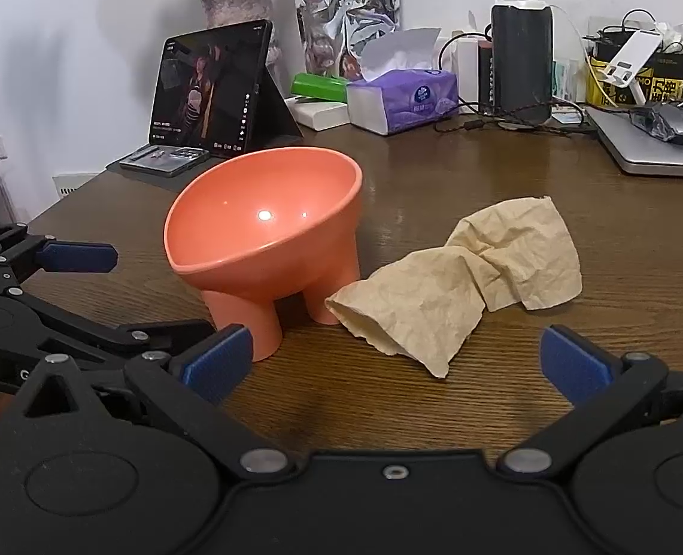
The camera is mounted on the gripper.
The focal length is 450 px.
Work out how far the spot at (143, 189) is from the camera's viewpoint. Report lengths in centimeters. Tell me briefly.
The camera sees the spot at (143, 189) at a depth of 56.8 cm.

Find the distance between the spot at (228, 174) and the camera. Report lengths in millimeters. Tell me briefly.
The camera is separated from the spot at (228, 174) by 330 mm.

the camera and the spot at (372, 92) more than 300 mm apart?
Yep

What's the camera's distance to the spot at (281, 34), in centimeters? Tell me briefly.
From the lens, the spot at (281, 34) is about 78.5 cm away.

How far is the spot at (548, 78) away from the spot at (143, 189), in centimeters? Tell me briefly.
The spot at (143, 189) lies at a distance from the spot at (548, 78) of about 58.1 cm.

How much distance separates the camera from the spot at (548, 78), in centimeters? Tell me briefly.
The distance between the lens and the spot at (548, 78) is 52.2 cm.

